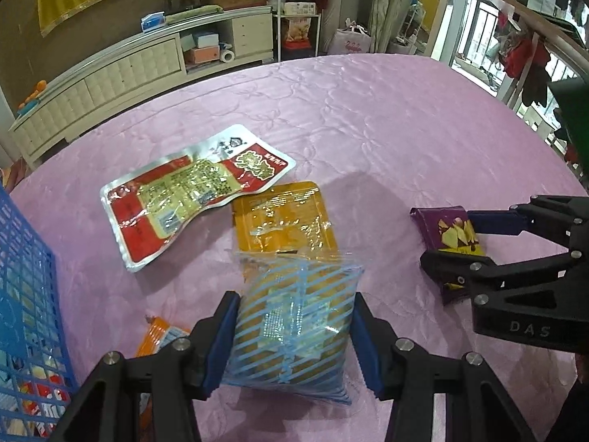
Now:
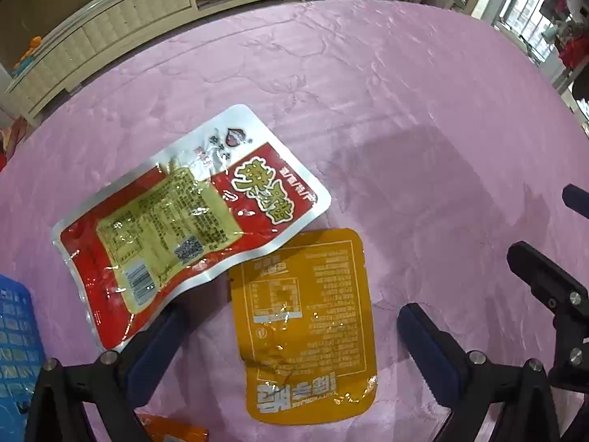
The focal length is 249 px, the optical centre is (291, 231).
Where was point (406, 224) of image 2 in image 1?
[350, 181]
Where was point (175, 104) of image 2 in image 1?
[192, 128]
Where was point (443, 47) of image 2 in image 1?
[383, 82]
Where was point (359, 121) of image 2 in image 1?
[315, 132]
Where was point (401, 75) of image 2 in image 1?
[346, 104]
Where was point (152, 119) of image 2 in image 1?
[175, 136]
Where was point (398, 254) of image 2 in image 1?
[346, 196]
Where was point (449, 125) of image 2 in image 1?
[381, 128]
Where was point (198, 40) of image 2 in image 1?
[203, 90]
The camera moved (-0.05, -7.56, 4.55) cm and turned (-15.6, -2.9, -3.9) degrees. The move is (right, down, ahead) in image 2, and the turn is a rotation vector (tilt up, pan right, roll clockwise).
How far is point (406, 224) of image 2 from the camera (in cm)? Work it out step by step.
In image 1: (350, 181)
Lens distortion: too large to triangulate
Estimated depth ≈ 11.2 cm
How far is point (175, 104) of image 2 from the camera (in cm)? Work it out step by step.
In image 1: (192, 128)
Lens distortion: too large to triangulate
Estimated depth ≈ 13.6 cm
